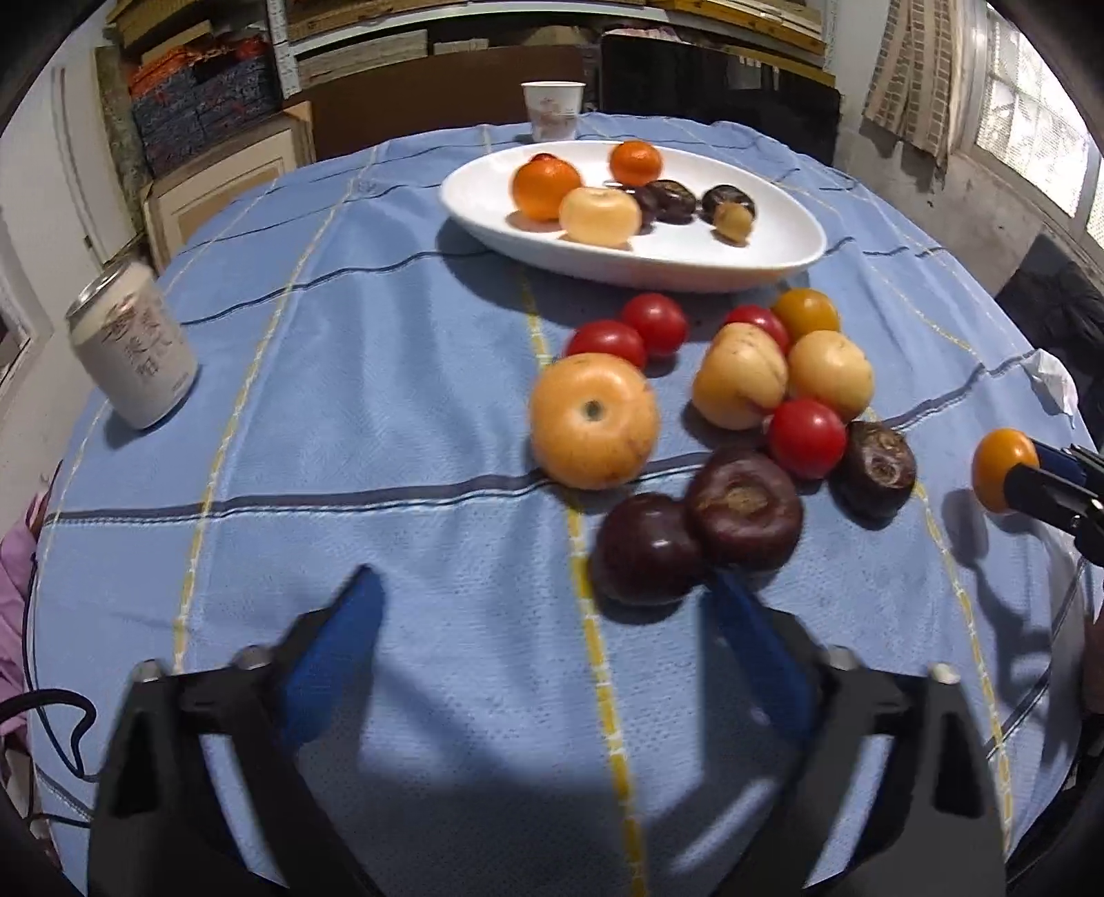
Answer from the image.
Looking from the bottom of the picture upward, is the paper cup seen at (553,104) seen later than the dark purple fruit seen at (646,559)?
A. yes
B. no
A
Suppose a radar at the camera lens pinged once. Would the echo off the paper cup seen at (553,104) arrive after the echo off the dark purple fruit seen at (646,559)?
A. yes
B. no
A
